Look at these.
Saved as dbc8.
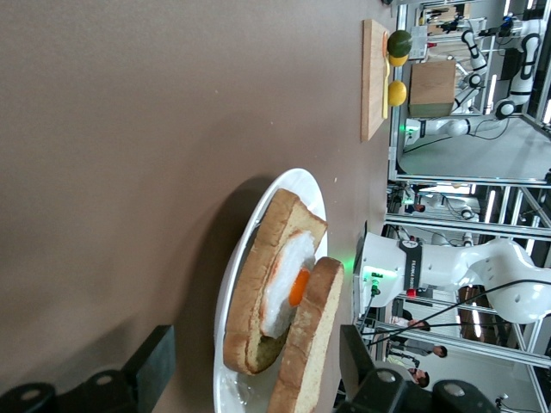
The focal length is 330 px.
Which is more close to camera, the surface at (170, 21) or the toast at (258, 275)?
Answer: the surface at (170, 21)
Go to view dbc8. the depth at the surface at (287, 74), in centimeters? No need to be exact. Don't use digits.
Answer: thirty-two centimetres
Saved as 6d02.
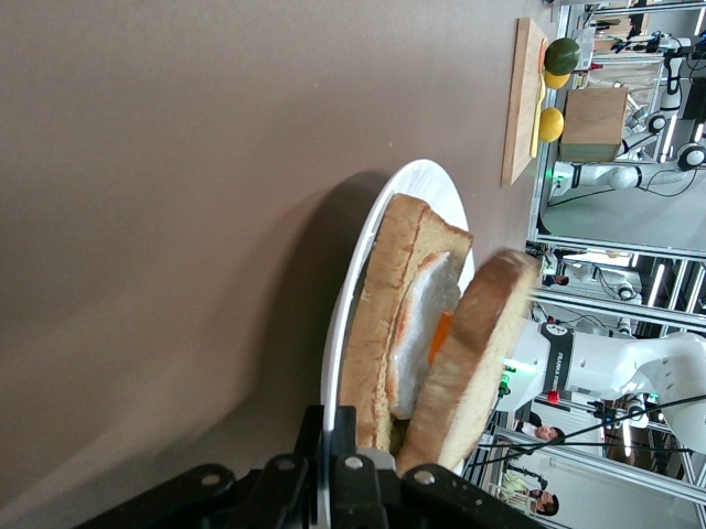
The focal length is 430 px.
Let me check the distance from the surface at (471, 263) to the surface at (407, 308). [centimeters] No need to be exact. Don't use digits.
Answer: fourteen centimetres
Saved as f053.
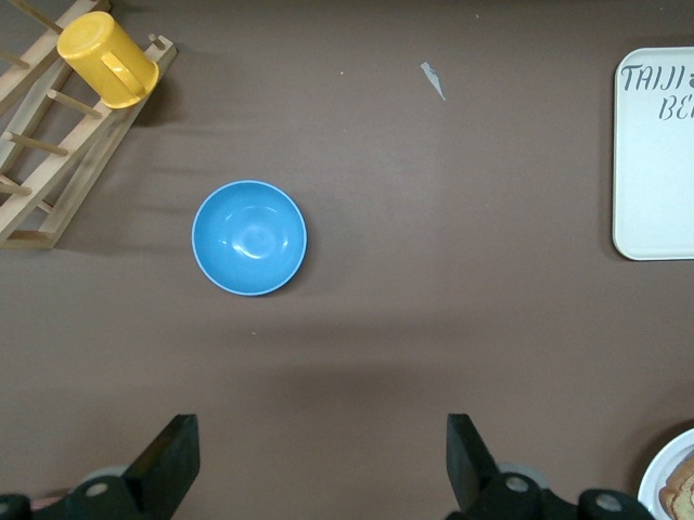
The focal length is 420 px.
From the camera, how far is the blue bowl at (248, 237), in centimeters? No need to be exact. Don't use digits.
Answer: fifty-three centimetres
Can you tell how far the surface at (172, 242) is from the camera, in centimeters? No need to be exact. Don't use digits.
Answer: fifty-four centimetres
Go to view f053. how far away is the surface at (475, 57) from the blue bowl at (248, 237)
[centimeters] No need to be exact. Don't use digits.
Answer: thirty-seven centimetres
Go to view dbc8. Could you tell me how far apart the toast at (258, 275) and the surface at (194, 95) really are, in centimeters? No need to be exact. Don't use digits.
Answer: twelve centimetres
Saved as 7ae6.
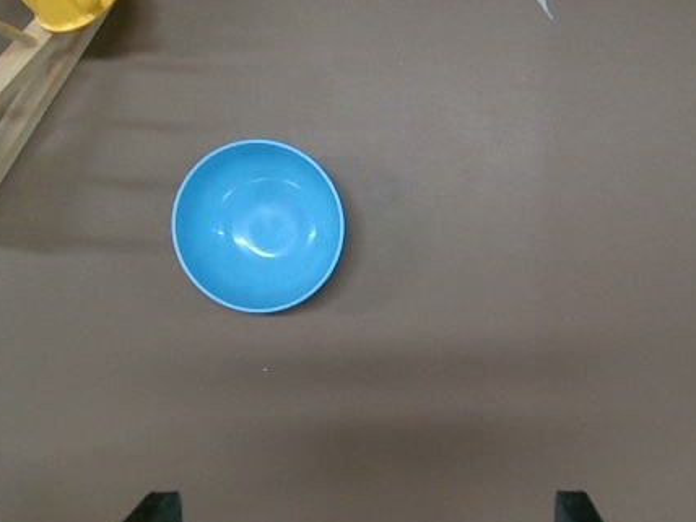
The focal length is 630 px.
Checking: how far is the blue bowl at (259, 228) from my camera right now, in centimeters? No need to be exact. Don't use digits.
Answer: fifty-four centimetres
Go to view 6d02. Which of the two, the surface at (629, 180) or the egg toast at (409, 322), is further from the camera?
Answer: the surface at (629, 180)
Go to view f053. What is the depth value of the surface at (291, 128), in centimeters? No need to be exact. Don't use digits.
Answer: fifty-three centimetres
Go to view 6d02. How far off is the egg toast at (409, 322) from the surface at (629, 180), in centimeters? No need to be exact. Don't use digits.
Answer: two hundred fifty-six centimetres
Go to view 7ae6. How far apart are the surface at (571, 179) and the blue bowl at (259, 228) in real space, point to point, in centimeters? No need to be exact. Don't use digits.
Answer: twenty-seven centimetres
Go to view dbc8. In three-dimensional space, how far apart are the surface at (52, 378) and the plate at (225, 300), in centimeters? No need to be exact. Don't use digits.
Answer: eight centimetres
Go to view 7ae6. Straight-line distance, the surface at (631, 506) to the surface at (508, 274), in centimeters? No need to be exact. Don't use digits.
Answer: twenty-four centimetres
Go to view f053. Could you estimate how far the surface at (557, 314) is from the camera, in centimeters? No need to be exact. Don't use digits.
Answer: fifty-five centimetres
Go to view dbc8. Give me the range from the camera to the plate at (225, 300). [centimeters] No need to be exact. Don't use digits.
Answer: seventeen centimetres
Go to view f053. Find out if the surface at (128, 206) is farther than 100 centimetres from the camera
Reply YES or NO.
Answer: NO
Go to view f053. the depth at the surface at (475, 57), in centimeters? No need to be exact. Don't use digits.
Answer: fifty-three centimetres
